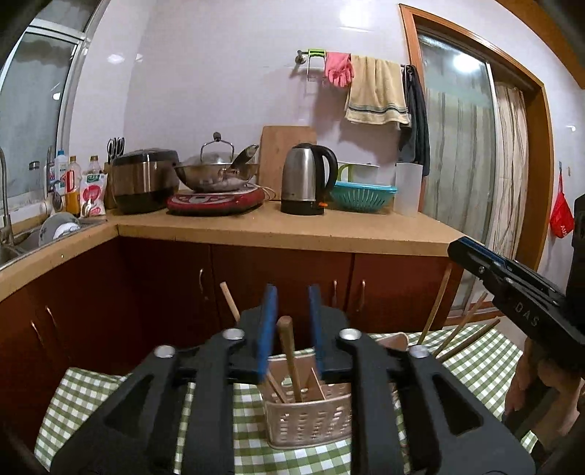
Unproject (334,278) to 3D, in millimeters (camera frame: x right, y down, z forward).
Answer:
(106, 108, 554)

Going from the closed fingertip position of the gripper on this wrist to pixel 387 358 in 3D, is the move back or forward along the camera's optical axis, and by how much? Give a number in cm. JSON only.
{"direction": "back", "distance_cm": 6.5}

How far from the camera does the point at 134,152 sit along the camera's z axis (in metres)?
0.645

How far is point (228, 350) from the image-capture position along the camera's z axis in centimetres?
6.9

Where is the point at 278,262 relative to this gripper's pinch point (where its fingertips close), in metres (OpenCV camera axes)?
(-0.035, 0.031, 0.419)

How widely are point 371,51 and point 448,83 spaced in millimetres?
708

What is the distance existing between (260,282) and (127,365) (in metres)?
0.624

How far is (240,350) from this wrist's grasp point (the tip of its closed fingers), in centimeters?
6.2

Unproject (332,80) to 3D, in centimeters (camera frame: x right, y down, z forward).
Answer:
(16.6, -65.2, 77.5)

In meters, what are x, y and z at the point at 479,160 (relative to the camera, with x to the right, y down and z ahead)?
(1.335, -0.535, 1.124)

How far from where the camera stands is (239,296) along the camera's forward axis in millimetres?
589

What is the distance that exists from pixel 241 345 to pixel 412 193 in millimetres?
890

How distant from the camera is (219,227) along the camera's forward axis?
1.808 feet

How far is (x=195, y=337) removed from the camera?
2.166ft

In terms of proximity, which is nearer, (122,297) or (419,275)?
(419,275)

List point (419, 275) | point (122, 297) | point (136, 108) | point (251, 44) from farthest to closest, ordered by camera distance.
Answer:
point (136, 108) > point (251, 44) > point (122, 297) > point (419, 275)

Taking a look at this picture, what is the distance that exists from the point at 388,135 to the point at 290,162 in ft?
1.906

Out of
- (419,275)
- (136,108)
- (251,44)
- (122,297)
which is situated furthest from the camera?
(136,108)

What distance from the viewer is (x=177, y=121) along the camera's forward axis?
3.239 feet

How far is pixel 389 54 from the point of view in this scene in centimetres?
80.7

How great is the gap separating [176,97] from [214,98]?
9.86 inches

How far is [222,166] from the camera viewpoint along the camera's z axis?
65.2 cm

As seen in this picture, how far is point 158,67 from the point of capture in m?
0.889

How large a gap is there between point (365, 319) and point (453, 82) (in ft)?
5.459

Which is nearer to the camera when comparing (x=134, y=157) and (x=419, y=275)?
(x=419, y=275)

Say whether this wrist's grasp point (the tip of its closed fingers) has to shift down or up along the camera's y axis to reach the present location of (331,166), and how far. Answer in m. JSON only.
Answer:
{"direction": "up", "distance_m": 0.245}
